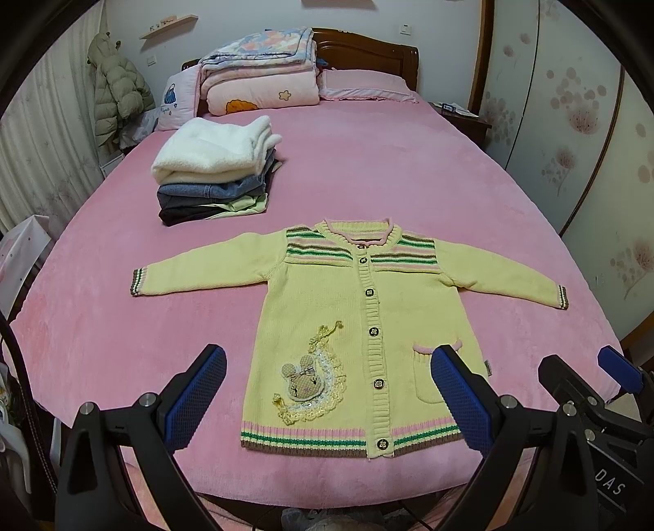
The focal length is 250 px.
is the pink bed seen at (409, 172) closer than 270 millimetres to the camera No
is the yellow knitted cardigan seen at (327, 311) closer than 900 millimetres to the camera Yes
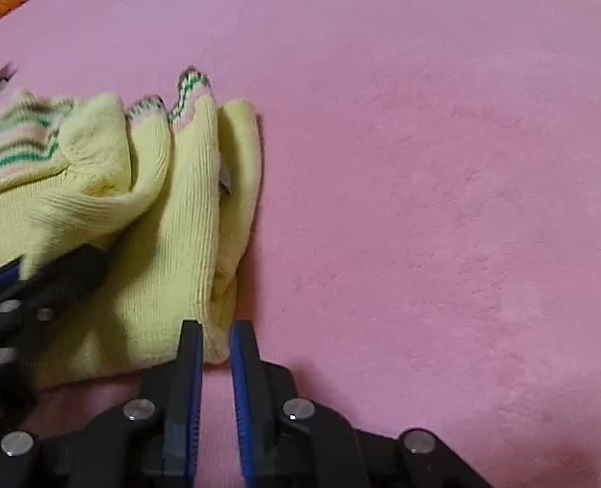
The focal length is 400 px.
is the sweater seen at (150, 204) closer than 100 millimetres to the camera No
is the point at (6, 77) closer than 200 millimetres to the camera No
